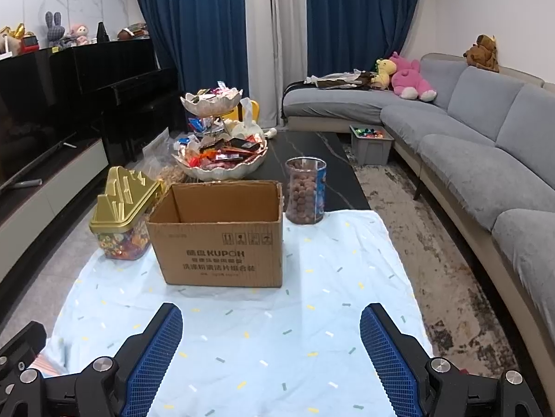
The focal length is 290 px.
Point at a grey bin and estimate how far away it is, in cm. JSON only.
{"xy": [371, 145], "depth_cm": 183.4}
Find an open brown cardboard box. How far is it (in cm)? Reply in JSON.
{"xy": [221, 233], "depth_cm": 46.0}
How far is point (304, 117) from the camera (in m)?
2.070
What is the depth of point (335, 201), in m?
0.786
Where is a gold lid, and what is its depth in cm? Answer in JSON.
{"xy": [124, 214], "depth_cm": 57.0}
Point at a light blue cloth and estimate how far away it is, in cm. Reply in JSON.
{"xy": [249, 349], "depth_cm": 42.9}
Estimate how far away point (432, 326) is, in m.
0.853
